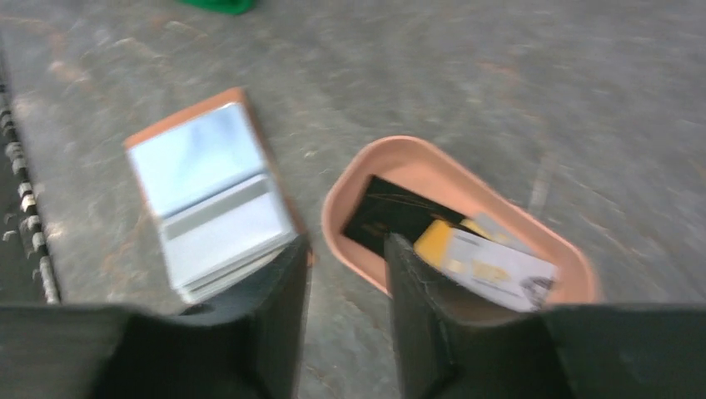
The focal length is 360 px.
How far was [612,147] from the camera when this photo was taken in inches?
11.61

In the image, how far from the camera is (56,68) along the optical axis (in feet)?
1.016

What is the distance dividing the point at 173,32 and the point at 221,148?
0.402 ft

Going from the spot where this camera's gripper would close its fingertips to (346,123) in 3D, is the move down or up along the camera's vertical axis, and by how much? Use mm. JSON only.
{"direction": "up", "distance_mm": 81}

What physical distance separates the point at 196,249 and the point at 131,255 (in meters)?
0.068

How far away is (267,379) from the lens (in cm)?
7.5

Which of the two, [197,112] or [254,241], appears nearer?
[254,241]

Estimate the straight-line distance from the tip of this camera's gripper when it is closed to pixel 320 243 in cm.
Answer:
14.3

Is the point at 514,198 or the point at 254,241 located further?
the point at 514,198

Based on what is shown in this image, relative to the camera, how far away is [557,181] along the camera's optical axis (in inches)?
11.50

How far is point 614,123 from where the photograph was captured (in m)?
0.297

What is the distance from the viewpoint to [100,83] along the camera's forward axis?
1.009ft

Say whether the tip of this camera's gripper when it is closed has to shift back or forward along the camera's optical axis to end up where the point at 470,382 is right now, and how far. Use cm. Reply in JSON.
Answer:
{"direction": "back", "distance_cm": 9.4}

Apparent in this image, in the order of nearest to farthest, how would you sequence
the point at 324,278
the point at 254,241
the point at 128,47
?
the point at 254,241 < the point at 324,278 < the point at 128,47

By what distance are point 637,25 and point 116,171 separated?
460mm

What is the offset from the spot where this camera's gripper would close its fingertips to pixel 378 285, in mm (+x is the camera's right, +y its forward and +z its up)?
(22, 125, -48)

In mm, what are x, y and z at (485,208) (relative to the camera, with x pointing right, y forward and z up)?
(106, 282, -6)

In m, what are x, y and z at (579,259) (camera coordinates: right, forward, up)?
(0.158, 0.247, -0.041)

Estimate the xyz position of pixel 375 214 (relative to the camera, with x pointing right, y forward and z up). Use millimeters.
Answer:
(19, 284, -11)

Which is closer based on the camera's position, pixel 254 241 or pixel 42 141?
pixel 254 241

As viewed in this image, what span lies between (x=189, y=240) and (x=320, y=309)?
11.3cm

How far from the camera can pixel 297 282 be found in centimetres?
11.0

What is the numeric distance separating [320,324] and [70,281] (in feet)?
0.675

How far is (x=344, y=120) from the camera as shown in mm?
301

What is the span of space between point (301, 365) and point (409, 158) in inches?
7.12

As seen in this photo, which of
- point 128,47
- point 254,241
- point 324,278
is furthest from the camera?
point 128,47

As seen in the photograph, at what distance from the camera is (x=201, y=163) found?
28.2 centimetres
